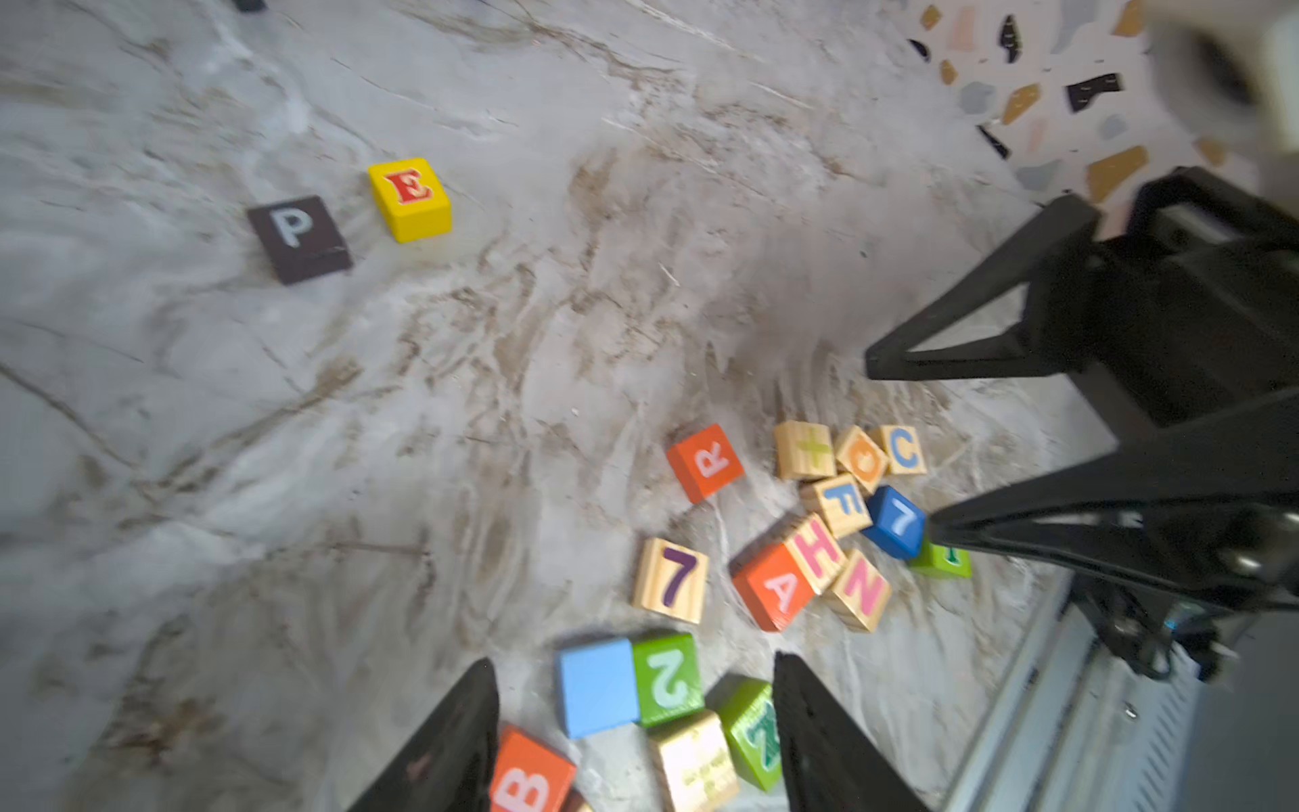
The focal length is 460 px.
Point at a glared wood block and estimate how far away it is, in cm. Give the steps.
Pixel: (674, 568)
Edges: (638, 572), (706, 587)
Span in pixels = sqrt((706 - 638)**2 + (587 - 572)**2) = 70 px
True span ~ 3.3 cm
Depth = focal length * true span / span in pixels = 460 * 3.3 / 70 = 21.7 cm
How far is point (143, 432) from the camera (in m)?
0.172
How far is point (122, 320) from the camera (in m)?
0.181
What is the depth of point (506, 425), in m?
0.222
